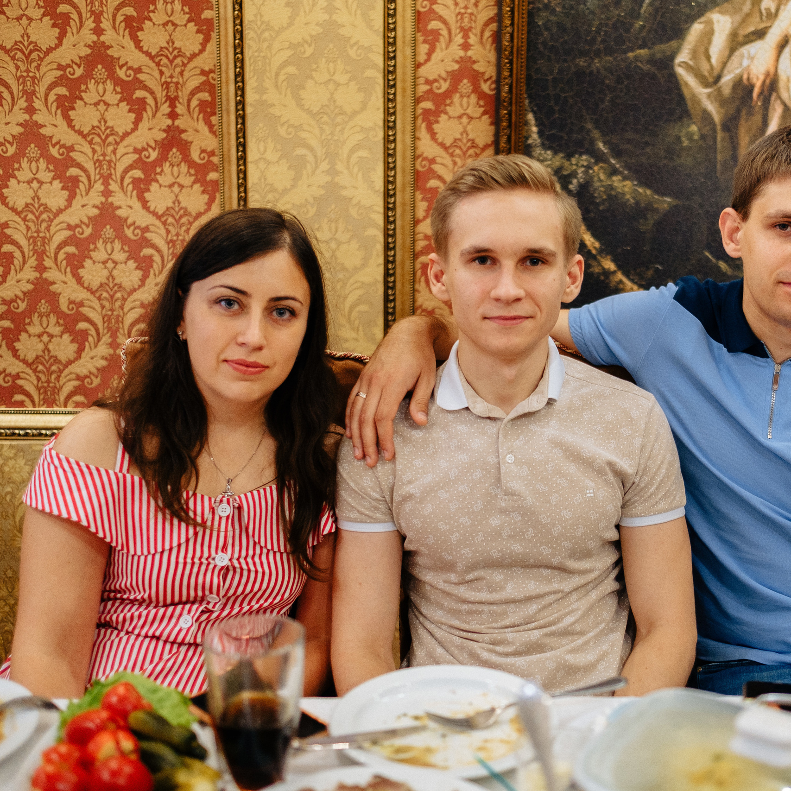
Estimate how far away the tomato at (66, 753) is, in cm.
104.0
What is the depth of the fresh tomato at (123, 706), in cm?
113.5
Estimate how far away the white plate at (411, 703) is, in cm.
119.7
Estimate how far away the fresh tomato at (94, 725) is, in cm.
108.5
